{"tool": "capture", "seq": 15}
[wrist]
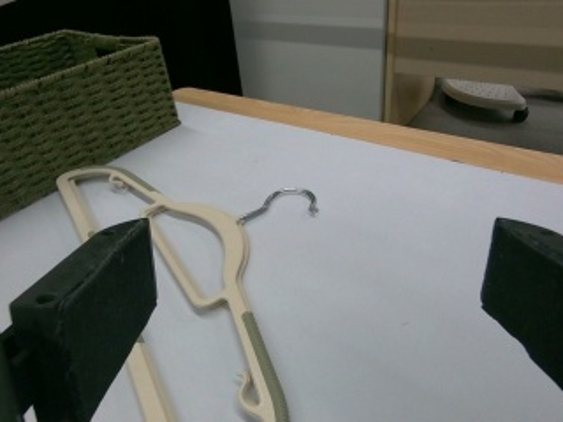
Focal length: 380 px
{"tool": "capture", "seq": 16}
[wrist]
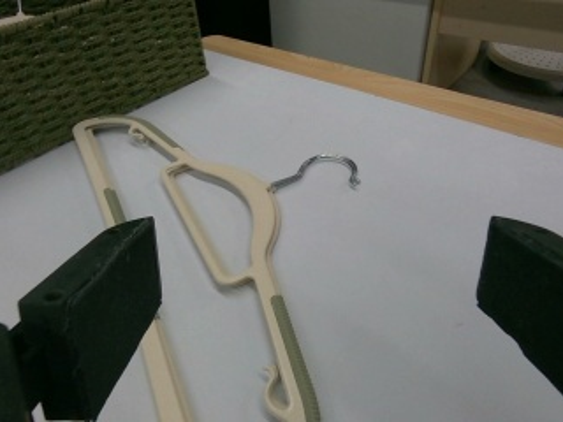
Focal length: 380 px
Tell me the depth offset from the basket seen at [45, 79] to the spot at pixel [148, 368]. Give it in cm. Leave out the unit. -15.8
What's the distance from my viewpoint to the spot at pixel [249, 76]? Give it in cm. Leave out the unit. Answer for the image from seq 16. 50.3
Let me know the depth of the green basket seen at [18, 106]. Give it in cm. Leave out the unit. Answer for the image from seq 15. 39.7
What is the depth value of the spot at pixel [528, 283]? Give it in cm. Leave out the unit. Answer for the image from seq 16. 8.2
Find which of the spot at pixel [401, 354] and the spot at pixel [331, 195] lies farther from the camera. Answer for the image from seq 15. spot at pixel [331, 195]
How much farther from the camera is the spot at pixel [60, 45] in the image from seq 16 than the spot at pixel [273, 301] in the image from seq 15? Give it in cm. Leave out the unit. 8.4
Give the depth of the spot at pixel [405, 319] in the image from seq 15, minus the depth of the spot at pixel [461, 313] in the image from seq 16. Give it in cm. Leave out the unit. 3.5
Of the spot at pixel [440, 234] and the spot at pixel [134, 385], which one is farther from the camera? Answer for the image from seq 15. spot at pixel [440, 234]
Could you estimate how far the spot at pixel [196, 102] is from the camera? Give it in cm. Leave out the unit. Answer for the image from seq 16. 45.8
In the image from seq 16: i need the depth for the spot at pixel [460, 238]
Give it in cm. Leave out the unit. 27.0
